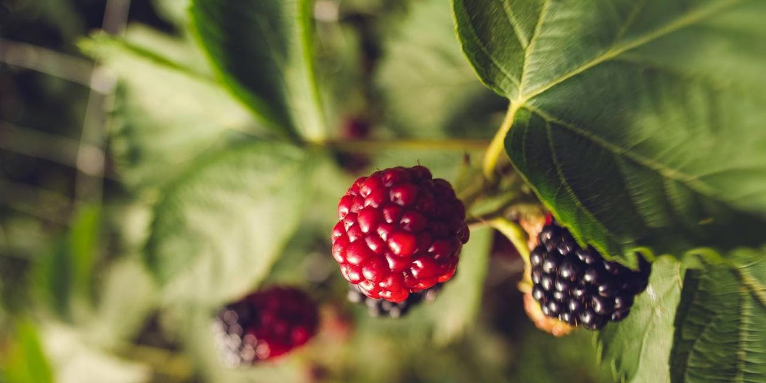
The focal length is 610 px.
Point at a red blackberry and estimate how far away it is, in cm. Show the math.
Position in the image: (398, 232)
Opposite edges: (346, 278), (451, 188)
Size in pixels = √((451 - 346)² + (278 - 188)²) = 138 px
Real size ≈ 2.0 cm
Distance from the camera = focal length × real size / size in pixels = 610 × 2.0 / 138 = 8.8 cm
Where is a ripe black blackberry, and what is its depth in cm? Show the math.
Position in the image: (581, 281)
Opposite edges: (529, 255), (632, 304)
Size in pixels = √((632 - 529)² + (304 - 255)²) = 114 px
Real size ≈ 1.7 cm
Distance from the camera = focal length × real size / size in pixels = 610 × 1.7 / 114 = 9.1 cm
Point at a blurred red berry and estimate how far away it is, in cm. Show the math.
Position in the image: (264, 326)
Opposite edges: (216, 344), (316, 306)
Size in pixels = √((316 - 216)² + (344 - 306)²) = 107 px
Real size ≈ 2.6 cm
Distance from the camera = focal length × real size / size in pixels = 610 × 2.6 / 107 = 14.8 cm
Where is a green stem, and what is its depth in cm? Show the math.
Position in the image: (405, 144)
Opposite edges: (313, 144), (488, 144)
Size in pixels = 488 - 313 = 175 px
Real size ≈ 3.5 cm
Distance from the camera = focal length × real size / size in pixels = 610 × 3.5 / 175 = 12.2 cm
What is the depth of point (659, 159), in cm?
7.9
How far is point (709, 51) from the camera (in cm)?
7.6
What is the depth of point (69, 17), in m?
0.206
